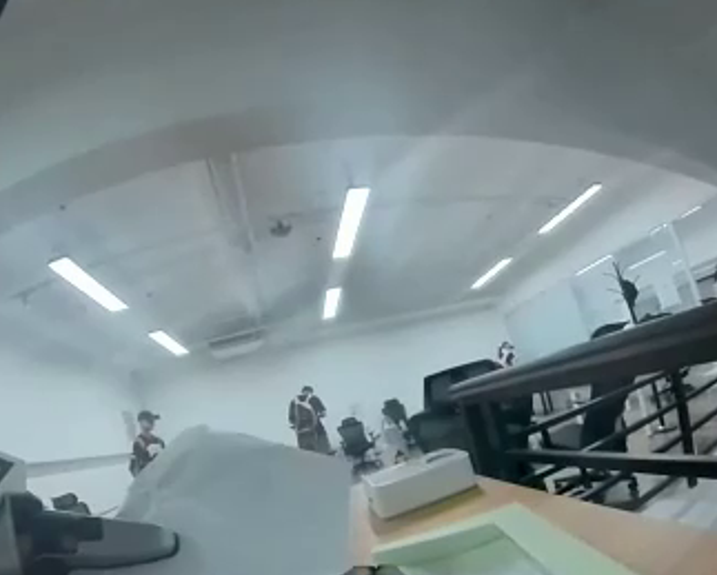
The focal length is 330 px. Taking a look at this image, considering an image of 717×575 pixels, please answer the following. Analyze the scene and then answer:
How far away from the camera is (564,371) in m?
0.59

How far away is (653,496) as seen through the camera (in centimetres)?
118.0

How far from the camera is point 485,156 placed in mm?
3788

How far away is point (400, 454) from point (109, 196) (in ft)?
10.86

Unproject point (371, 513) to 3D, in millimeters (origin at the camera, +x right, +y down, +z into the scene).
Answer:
(27, 548, 695)

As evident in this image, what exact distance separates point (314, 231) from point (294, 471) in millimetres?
4055

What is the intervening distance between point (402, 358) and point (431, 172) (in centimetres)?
301.1

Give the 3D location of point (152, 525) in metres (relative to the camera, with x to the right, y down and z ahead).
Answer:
(-0.163, 0.166, 0.190)

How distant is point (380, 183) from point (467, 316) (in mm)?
3314

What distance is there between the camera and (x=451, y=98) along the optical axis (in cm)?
156.2

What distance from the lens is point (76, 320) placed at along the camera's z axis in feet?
12.49

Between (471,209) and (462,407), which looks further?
(471,209)

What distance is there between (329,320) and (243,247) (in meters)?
2.14

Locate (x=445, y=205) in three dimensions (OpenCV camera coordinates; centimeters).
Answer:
(107.9, -107.7, 437.7)

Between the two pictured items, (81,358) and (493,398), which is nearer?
(493,398)

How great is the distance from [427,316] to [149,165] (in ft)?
17.05

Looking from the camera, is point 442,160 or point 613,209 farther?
point 613,209

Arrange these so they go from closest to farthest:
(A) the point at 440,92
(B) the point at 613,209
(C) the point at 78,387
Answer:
(A) the point at 440,92
(C) the point at 78,387
(B) the point at 613,209

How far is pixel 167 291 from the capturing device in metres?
4.17

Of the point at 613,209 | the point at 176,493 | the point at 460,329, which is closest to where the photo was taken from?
the point at 176,493

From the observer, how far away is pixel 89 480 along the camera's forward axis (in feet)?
10.35

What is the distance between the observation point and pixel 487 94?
1.58 m

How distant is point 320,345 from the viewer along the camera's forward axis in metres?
5.49
